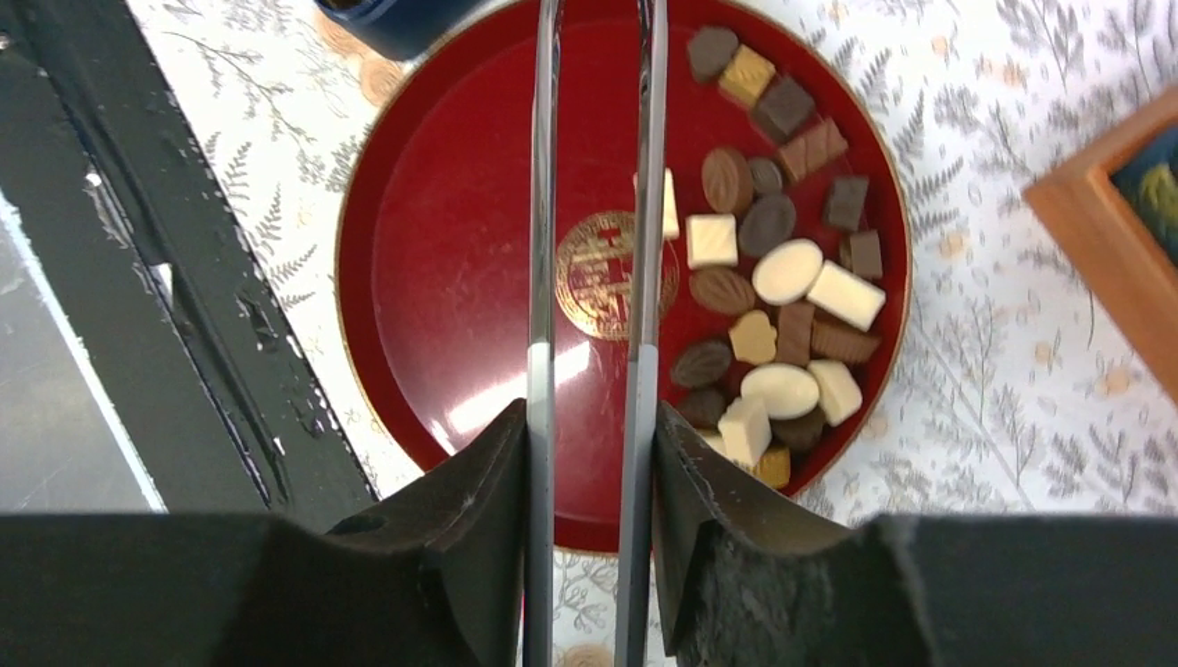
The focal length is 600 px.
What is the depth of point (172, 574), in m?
0.03
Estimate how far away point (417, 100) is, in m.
0.33
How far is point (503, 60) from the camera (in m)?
0.34
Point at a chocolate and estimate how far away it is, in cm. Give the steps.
Position in the image: (782, 110)
Endpoints: (765, 92), (799, 126)
Span in the image = sqrt((799 - 765)**2 + (126 - 92)**2) = 48 px
Real span ~ 2.6 cm
Distance = focal length * real span / span in the image = 600 * 2.6 / 48 = 32.5 cm
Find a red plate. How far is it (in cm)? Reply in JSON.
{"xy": [431, 270], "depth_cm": 34.3}
